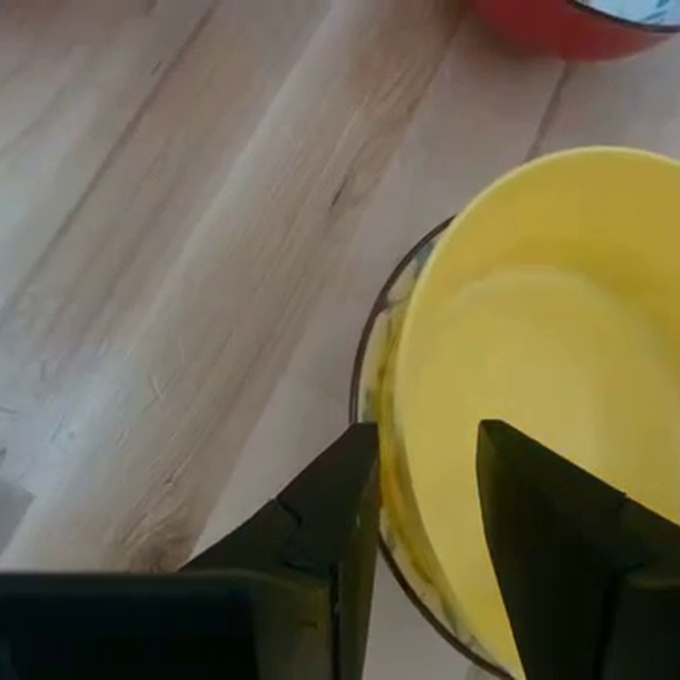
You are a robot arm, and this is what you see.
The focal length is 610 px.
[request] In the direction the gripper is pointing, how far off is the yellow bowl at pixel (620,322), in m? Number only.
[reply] 0.070
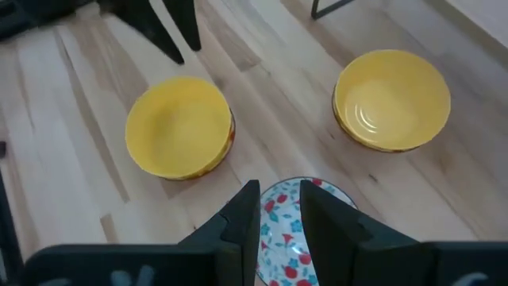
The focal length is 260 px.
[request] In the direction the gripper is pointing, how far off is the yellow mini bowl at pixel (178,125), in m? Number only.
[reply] 0.221
